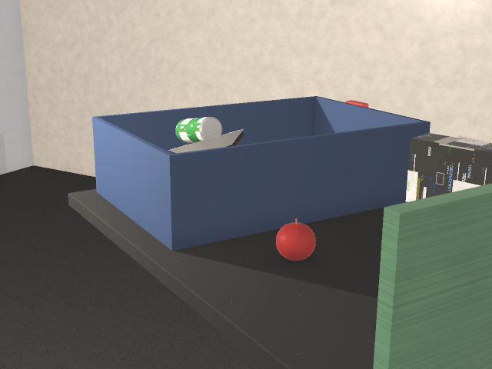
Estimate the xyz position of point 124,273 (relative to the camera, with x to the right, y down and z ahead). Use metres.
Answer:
(-0.606, 0.444, 3.346)

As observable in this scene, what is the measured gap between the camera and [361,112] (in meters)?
1.578

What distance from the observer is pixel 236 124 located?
63.82 inches

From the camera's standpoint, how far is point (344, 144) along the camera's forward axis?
130.0cm

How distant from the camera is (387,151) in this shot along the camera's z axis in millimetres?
1365

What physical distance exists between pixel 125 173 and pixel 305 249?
0.417m

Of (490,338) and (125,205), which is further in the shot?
(125,205)

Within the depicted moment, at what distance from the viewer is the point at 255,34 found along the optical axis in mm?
4067

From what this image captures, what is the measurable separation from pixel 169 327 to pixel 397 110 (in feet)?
5.910

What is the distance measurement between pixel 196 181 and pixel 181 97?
3374 mm

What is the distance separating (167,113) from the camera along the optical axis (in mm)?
1521

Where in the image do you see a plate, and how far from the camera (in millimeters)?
(210,143), 1326 millimeters

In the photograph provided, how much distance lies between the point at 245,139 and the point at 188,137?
0.244 metres

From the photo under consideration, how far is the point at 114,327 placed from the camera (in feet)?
9.240

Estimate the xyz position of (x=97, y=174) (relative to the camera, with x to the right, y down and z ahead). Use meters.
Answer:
(-0.326, -0.023, 1.467)

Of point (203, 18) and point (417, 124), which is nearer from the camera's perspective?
point (417, 124)

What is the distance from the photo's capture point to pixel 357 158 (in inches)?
52.29

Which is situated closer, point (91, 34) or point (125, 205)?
point (125, 205)
